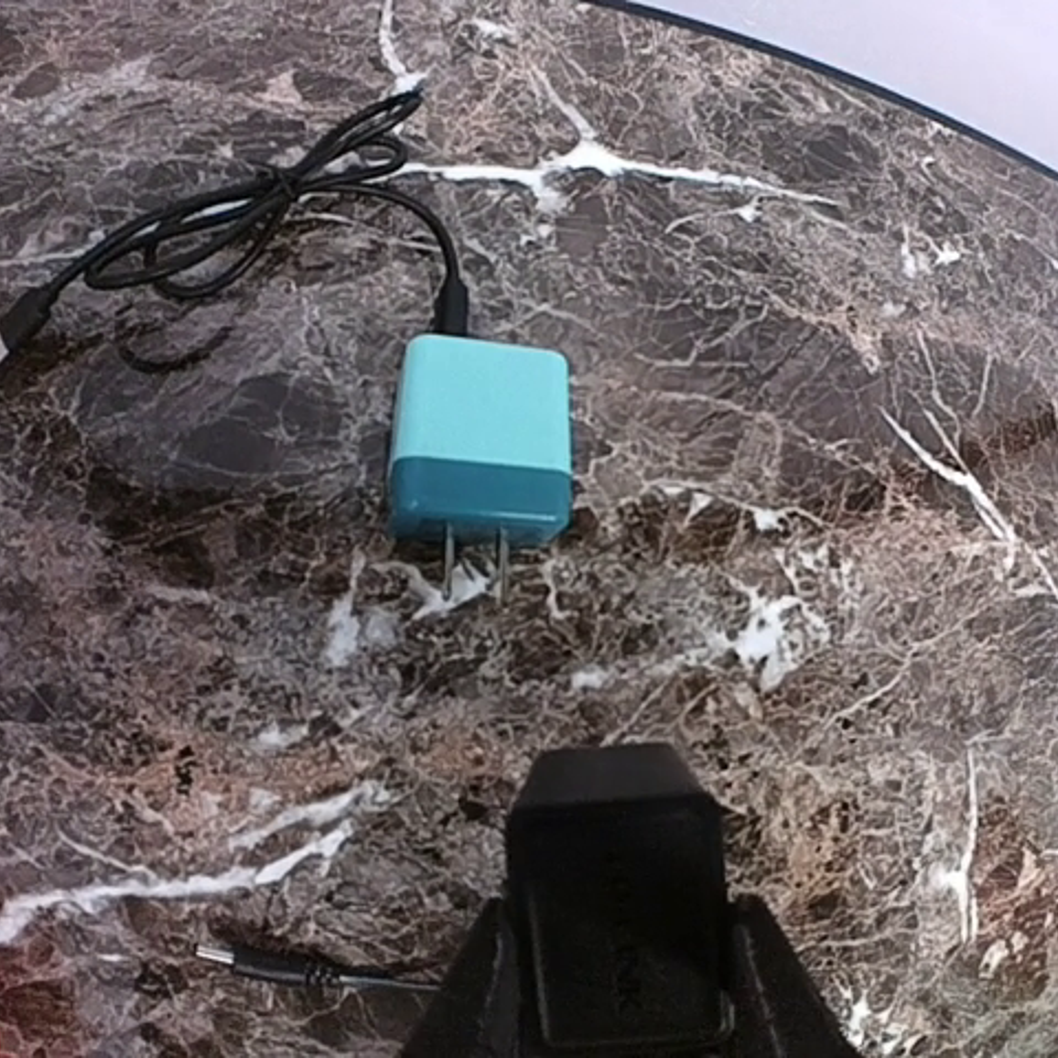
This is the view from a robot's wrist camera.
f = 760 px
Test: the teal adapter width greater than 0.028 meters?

yes

